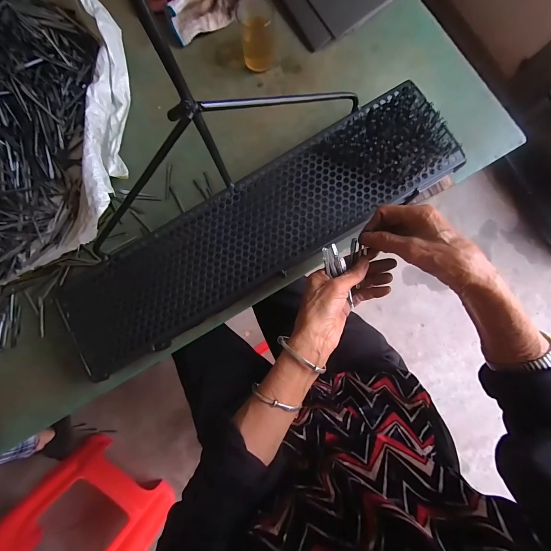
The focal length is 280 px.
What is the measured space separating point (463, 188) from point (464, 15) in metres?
0.664

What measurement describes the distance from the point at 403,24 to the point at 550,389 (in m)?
0.596

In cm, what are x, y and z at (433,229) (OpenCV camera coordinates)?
(16.3, -4.7, 28.9)

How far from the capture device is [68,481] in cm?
81.9

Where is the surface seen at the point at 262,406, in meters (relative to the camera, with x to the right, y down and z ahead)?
(-0.014, 0.142, 0.303)

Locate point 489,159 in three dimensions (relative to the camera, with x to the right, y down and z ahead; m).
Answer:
(0.358, -0.195, 0.469)

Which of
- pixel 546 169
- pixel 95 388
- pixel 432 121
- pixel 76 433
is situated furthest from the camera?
pixel 546 169

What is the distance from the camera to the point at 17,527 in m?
0.683

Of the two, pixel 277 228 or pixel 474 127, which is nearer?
pixel 277 228

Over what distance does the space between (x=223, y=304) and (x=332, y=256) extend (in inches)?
6.58

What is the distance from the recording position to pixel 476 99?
0.479 m

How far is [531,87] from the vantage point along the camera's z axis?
1040mm

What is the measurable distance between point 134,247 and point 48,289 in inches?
7.62

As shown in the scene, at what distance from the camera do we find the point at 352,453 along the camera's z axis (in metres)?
0.290

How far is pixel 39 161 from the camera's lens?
477mm

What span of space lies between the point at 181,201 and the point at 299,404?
367 mm

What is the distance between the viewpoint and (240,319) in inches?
40.28

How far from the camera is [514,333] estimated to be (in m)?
0.286

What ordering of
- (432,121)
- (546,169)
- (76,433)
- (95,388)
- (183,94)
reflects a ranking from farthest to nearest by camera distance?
(546,169) > (76,433) > (95,388) > (432,121) > (183,94)

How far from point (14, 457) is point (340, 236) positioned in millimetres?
1097

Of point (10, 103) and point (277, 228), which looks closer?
point (277, 228)

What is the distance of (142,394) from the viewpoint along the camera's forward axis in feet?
3.350

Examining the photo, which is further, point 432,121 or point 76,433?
point 76,433
